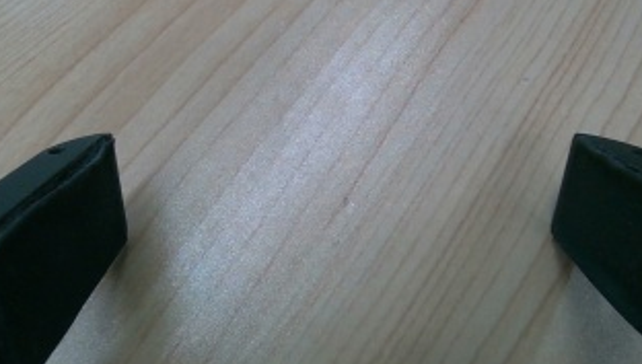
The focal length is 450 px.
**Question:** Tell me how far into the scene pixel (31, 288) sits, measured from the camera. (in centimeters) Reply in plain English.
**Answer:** From where the picture was taken, pixel (31, 288) is about 6.2 cm away.

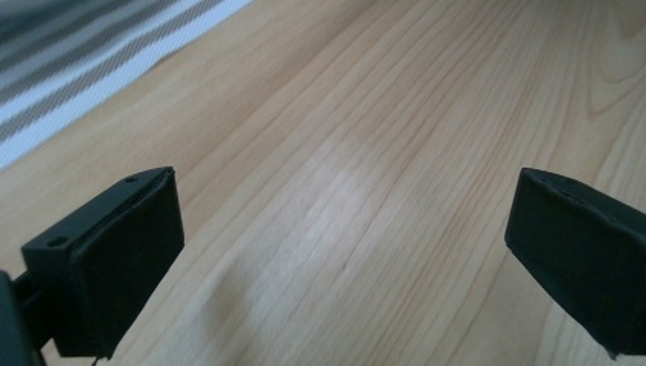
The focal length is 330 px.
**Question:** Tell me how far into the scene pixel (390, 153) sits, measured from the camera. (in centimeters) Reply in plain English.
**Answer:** From where the picture was taken, pixel (390, 153) is about 14.8 cm away.

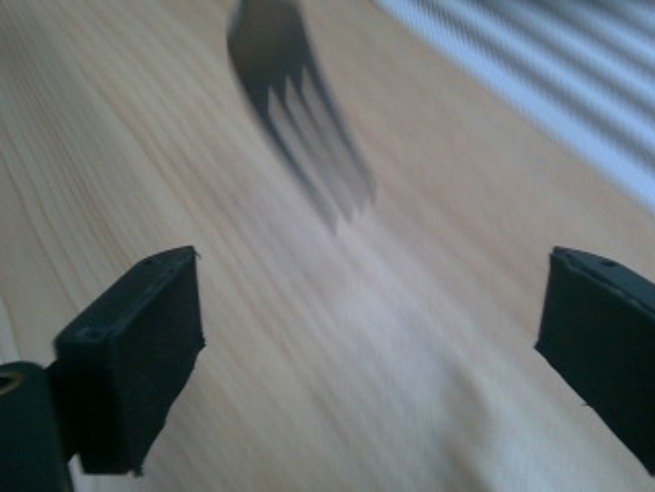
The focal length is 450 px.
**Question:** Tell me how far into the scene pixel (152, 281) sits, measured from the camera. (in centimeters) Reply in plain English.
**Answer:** From where the picture was taken, pixel (152, 281) is about 8.0 cm away.

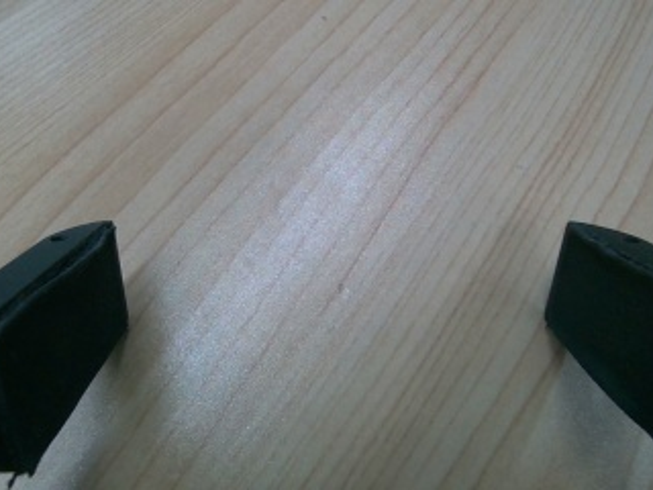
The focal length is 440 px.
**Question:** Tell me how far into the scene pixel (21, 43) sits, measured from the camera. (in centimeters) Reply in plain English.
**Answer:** From where the picture was taken, pixel (21, 43) is about 12.5 cm away.

